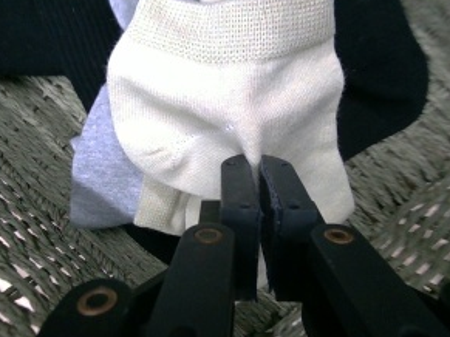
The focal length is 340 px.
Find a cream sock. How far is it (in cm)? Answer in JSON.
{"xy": [225, 73], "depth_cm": 10.4}
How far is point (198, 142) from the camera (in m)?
0.126
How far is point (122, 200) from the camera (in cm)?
16.5
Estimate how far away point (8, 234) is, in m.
0.153
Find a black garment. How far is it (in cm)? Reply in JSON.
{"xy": [31, 27], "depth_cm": 17.0}
